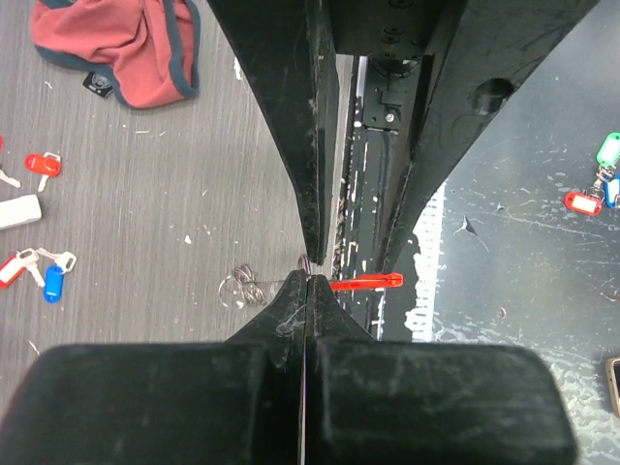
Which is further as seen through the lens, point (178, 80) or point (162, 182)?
point (162, 182)

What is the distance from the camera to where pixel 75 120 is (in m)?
0.489

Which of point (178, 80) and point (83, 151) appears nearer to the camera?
point (178, 80)

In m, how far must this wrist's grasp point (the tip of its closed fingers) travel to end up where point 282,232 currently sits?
0.348

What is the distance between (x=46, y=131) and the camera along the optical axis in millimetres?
488

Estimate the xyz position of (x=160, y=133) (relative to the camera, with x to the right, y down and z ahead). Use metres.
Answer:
(-0.195, -0.131, 0.492)

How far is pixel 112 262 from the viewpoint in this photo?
488mm

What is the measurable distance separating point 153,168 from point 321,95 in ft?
1.471

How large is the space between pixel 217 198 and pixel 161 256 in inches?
4.11

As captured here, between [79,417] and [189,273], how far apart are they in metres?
0.481

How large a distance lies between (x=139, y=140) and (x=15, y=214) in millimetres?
174

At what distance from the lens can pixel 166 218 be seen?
0.491 metres

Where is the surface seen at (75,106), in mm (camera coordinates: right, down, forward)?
(-306, -167, 490)

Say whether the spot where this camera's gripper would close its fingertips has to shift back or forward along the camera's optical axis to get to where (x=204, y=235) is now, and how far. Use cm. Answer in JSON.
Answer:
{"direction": "forward", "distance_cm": 34.3}

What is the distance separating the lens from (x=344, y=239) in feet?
1.632

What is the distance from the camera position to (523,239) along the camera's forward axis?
0.502 m

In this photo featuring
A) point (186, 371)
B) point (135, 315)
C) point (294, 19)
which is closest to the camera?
point (186, 371)

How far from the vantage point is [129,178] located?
1.609 feet

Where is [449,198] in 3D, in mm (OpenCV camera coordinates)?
(183, -48, 500)

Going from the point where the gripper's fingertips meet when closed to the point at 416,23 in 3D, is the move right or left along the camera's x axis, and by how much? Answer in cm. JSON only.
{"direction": "right", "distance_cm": 3.2}

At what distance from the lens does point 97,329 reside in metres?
0.486

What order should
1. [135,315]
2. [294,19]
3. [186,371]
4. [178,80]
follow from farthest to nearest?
1. [135,315]
2. [178,80]
3. [294,19]
4. [186,371]

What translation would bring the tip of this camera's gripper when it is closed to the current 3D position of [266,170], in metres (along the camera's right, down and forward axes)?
(-0.054, -0.100, 0.347)

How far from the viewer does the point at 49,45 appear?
1.520 feet

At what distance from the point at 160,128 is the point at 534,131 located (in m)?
0.497

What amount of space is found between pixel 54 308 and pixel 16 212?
0.129 metres
